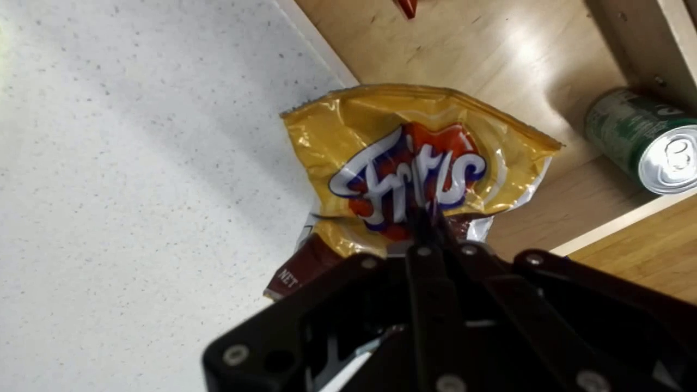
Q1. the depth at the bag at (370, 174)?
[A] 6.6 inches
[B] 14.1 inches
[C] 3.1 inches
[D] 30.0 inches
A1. A

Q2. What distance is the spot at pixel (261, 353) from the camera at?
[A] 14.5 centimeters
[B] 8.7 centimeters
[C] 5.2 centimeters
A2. B

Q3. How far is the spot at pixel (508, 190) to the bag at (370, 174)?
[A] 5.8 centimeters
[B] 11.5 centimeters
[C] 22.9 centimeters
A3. A

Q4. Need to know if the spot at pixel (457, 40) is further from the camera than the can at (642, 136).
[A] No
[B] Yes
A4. B

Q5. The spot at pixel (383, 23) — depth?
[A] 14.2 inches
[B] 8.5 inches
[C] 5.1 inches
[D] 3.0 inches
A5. A

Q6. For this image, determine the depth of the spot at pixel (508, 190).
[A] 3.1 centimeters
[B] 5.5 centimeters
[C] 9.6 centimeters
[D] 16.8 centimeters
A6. D

